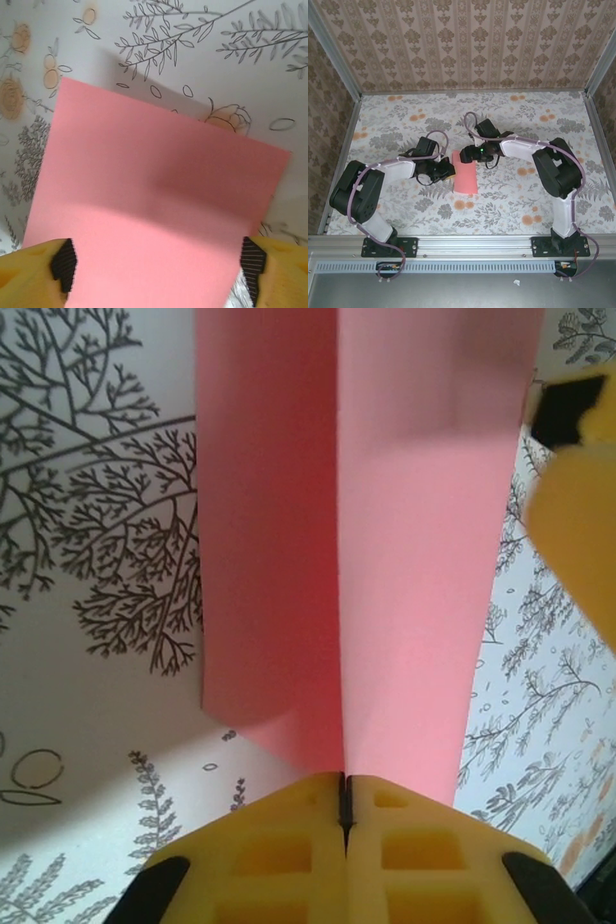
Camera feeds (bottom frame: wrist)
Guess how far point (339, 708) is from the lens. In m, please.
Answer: 0.119 metres or so.
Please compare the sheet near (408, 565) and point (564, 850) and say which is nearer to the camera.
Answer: The closer one is the sheet near (408, 565).
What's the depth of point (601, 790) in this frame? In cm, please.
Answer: Somewhere near 33.7 centimetres.
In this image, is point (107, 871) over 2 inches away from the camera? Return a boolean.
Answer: True
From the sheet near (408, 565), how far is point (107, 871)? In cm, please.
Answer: Estimated: 9.4 centimetres.
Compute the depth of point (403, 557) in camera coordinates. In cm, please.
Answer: Point (403, 557) sits about 12.5 centimetres away.
